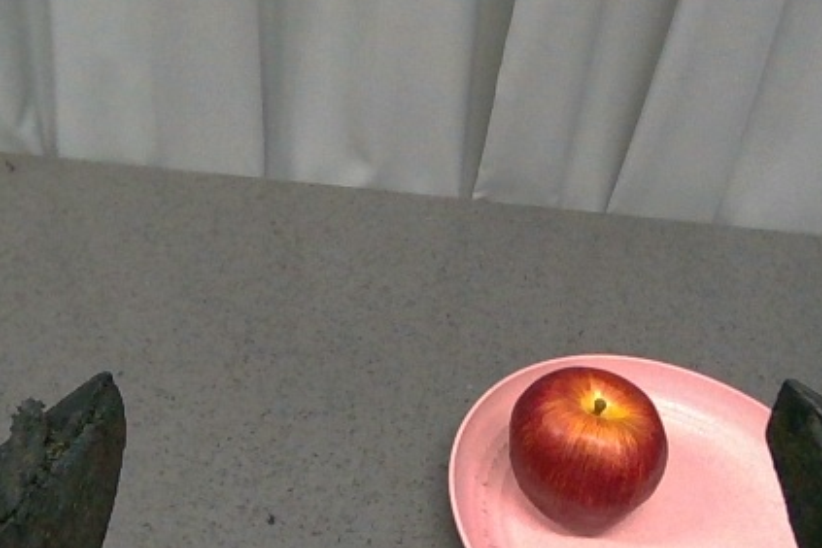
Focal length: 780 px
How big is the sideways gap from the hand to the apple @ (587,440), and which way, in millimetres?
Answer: I'd say 99 mm right.
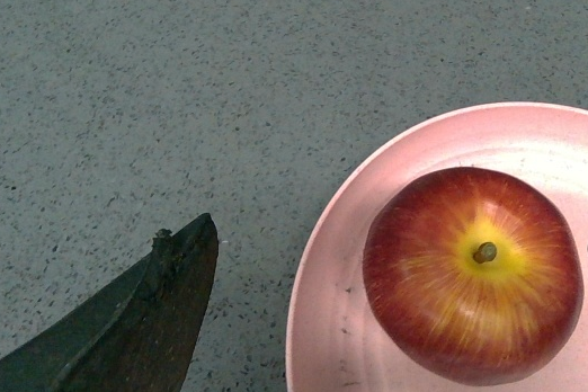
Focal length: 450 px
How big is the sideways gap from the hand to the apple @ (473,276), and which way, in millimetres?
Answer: I'd say 27 mm right.
